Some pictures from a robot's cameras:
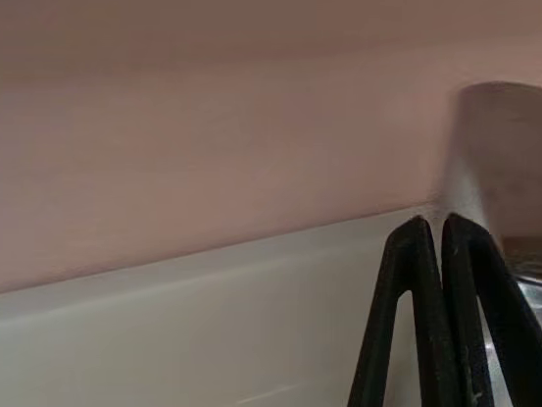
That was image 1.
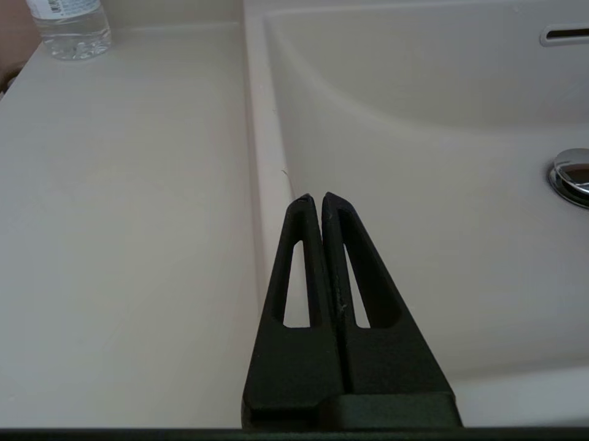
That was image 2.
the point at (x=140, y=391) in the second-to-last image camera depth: 28.3cm
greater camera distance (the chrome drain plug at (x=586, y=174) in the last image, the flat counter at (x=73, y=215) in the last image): the chrome drain plug
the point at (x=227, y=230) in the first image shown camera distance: 27.3cm
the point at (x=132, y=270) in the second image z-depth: 23.2cm
